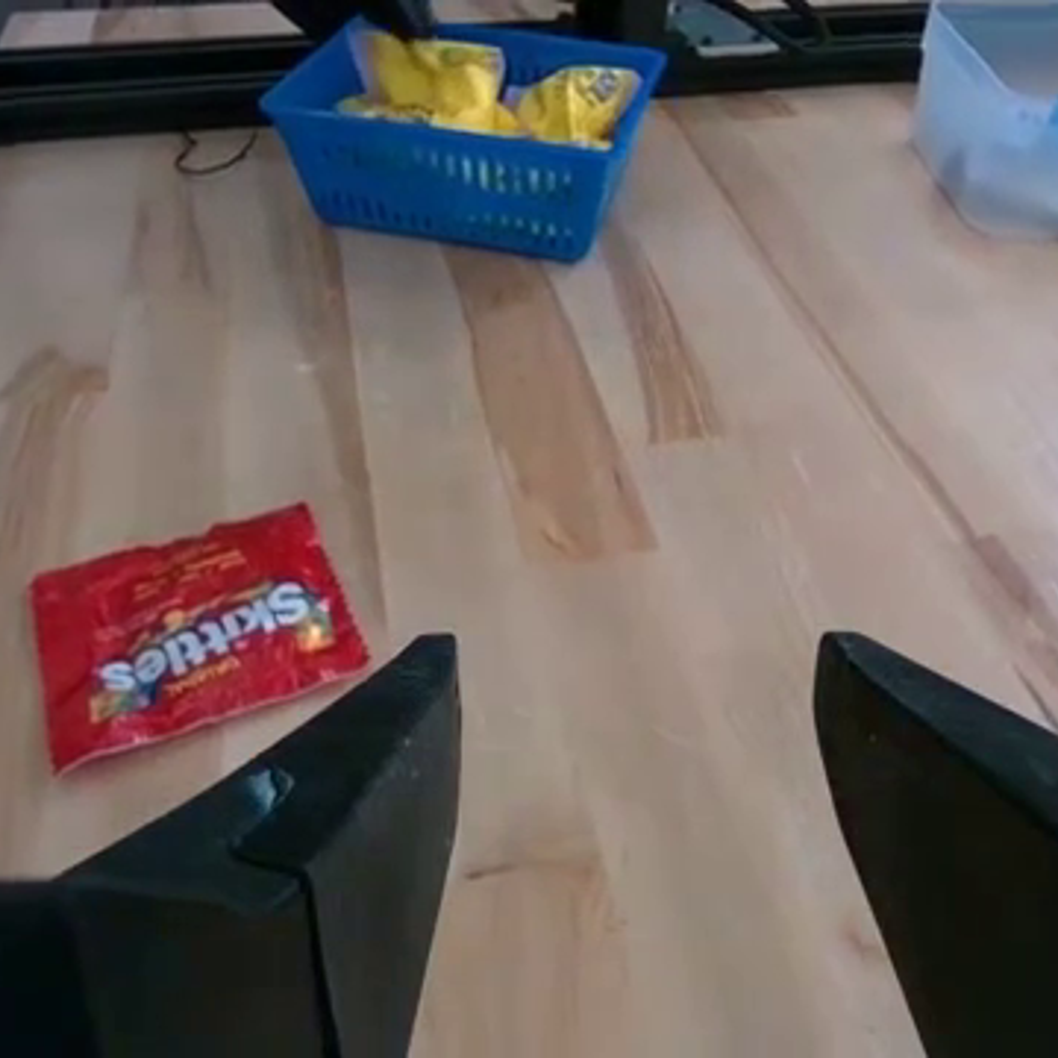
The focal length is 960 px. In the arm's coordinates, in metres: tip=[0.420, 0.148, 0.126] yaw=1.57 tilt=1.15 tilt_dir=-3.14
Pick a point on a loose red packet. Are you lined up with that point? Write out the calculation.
Loose red packet: at (192, 642)
Where the gripper would land if lowered vertically: (632, 1052)
Offset right in the picture ≈ -0.118 m
Offset up in the picture ≈ 0.100 m
Picture right, in the arm's axes = (cos(yaw), sin(yaw)) = (cos(1.57), sin(1.57)) = (0.001, 1.000)
Picture up, in the arm's axes = (-sin(yaw), cos(yaw)) = (-1.000, 0.001)
Move = offset right · picture right + offset up · picture up = -0.118 · (0.001, 1.000) + 0.100 · (-1.000, 0.001) = (-0.100, -0.118) m
Goal = tip + move = (0.420, 0.148) + (-0.100, -0.118) = (0.320, 0.030) m
Length of the move = √((-0.100)² + (-0.118)²) = 0.155 m
Lined up (within 0.02 m)? 0.155 ≥ 0.02, so no
